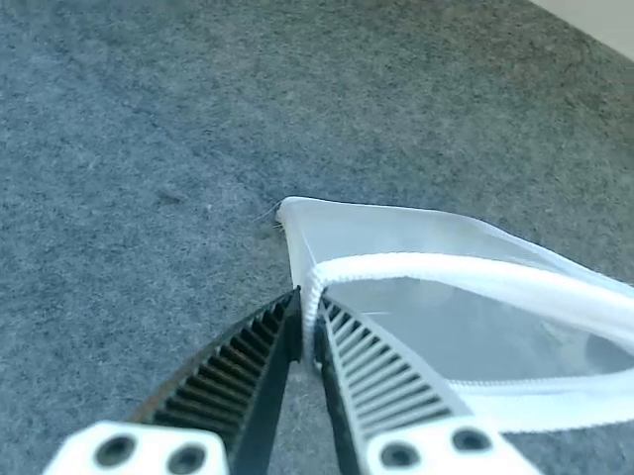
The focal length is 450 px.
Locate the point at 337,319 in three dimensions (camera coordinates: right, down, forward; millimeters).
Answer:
(5, 22, 123)

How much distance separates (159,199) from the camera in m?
0.309

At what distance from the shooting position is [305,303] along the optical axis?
132 millimetres

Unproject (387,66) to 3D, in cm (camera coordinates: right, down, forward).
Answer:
(5.7, -13.9, 36.3)

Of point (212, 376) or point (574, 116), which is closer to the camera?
point (212, 376)

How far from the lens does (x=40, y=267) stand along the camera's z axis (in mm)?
288

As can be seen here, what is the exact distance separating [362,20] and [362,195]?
158 millimetres

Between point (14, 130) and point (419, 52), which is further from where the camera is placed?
point (419, 52)

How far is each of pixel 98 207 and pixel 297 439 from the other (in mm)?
200

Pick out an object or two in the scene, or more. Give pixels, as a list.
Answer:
- pouch (446,328)

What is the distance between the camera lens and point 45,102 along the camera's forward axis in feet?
1.061

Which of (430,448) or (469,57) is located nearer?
(430,448)

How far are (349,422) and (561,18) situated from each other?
43.9 cm

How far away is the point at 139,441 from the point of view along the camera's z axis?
0.240 ft

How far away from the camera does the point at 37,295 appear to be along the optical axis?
28.2cm

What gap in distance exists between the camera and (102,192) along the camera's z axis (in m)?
0.307

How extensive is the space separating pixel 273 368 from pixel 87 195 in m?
0.252

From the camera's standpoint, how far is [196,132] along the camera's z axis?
0.328m
